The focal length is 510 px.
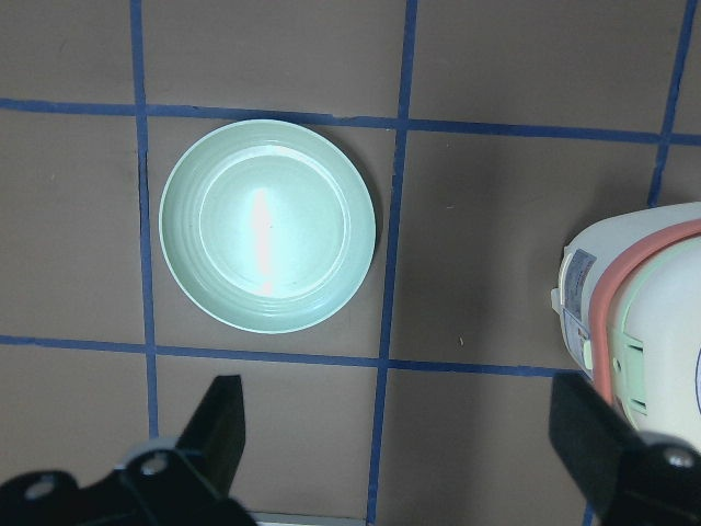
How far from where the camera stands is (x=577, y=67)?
0.466 meters

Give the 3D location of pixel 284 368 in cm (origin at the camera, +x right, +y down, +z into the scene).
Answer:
(-7.1, 10.6, 52.2)

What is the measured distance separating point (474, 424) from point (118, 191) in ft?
1.402

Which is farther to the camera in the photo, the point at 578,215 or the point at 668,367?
the point at 578,215

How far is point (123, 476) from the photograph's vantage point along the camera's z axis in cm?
9.8

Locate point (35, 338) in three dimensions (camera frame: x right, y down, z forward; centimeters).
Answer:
(-32.7, 7.5, 52.1)

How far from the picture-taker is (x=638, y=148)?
18.78 inches

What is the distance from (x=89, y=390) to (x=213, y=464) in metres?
0.492

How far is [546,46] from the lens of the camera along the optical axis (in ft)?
1.518

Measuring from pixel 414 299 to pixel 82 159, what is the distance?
349 mm

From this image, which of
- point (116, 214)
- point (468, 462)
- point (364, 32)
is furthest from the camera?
point (468, 462)

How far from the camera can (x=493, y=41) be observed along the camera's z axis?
18.19 inches

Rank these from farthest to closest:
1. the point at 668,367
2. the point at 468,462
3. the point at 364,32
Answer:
the point at 468,462 → the point at 364,32 → the point at 668,367

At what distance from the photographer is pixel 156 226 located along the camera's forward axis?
0.497 m

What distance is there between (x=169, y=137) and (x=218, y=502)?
17.72 inches

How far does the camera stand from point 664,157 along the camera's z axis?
0.478 metres

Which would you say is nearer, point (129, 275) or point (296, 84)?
point (296, 84)

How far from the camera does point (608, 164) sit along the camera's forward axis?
0.480m

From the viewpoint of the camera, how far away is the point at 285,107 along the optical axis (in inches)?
18.70

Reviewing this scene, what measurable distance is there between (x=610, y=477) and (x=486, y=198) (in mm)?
399

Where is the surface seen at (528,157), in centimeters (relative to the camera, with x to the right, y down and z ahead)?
(16.5, -10.2, 48.0)

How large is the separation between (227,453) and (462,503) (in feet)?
1.611

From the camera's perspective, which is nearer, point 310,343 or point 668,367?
point 668,367
